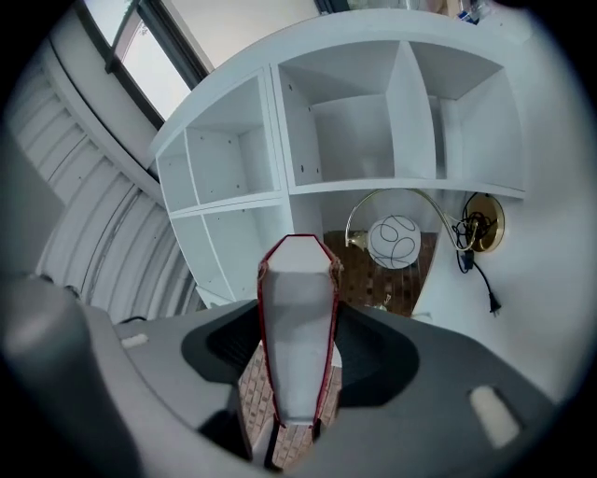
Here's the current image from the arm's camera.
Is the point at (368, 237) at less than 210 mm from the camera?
no
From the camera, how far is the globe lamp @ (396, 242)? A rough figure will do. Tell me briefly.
Maybe 265 mm.
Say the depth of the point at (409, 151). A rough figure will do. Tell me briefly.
About 280 mm from the camera.
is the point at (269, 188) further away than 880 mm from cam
no
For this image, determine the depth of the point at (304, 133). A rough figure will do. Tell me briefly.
About 300 mm from the camera.
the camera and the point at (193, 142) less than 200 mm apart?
no
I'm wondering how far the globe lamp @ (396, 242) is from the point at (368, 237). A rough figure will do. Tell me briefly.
roughly 70 mm
